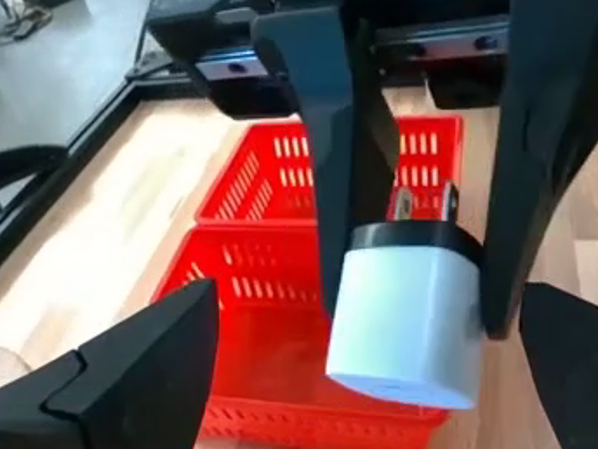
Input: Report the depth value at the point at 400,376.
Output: 4.4 inches from the camera.
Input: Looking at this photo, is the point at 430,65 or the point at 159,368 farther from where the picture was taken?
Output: The farther one is the point at 430,65.
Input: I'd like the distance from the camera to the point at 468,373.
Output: Somewhere near 4.6 inches.
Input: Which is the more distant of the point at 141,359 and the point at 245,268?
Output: Farther: the point at 245,268
